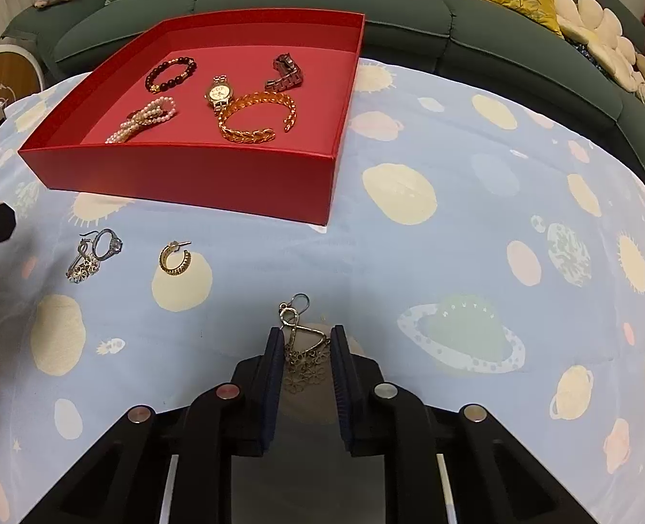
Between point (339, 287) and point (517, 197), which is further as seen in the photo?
point (517, 197)

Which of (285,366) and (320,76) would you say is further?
(320,76)

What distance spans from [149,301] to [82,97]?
0.213 m

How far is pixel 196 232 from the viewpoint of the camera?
150mm

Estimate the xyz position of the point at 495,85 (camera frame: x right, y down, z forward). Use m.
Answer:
(0.515, -0.510, 0.642)

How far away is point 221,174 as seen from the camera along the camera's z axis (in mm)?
130

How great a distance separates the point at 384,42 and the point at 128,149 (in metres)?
0.760

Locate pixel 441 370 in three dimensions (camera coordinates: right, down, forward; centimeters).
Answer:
(5.6, 5.0, 12.3)

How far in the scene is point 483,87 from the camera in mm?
680

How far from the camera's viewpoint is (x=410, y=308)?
0.449 ft

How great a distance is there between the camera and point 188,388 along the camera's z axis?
11.4 cm

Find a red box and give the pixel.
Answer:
(190, 177)

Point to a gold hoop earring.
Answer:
[174,257]

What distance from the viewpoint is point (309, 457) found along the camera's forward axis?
10.4cm

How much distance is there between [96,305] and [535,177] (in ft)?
1.048

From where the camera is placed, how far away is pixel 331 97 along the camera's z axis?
212mm

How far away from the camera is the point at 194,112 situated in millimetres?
201

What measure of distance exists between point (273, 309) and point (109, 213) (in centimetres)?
12.8

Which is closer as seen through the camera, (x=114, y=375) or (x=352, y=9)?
(x=114, y=375)
